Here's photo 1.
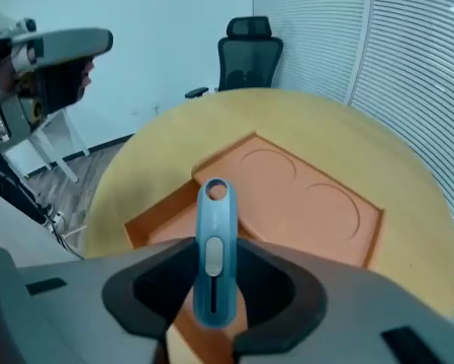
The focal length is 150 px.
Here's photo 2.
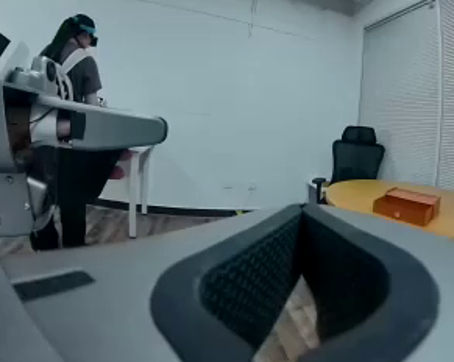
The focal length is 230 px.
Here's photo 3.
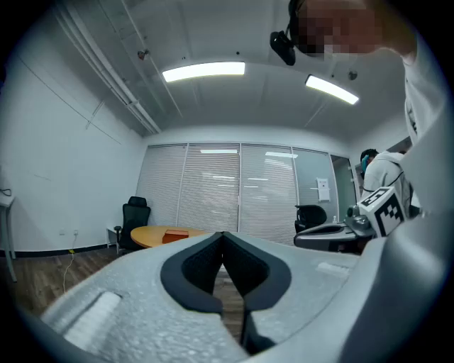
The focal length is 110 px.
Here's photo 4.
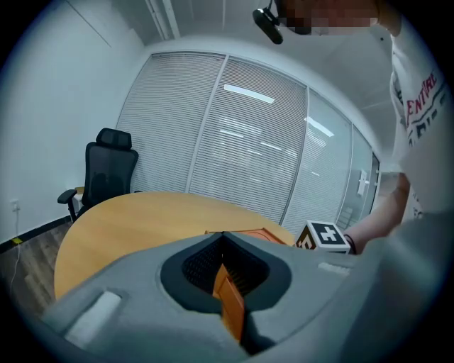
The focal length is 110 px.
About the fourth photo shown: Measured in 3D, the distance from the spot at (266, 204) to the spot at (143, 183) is 1.382 m.
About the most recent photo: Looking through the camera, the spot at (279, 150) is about 1.065 m away.
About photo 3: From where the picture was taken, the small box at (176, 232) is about 1.066 m away.
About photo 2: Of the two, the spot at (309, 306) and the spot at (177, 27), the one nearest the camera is the spot at (309, 306).
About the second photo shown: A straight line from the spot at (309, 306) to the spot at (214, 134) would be 1.851 m long.
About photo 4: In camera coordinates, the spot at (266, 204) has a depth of 1.124 m.
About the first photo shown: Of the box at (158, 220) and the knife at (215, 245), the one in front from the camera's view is the knife.
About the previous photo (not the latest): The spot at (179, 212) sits 1.874 m from the camera.
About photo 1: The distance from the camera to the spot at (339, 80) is 0.656 m.
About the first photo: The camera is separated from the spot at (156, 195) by 0.294 m.
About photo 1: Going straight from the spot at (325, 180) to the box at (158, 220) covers 0.265 m.
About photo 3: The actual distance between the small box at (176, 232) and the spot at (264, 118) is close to 2.873 m.
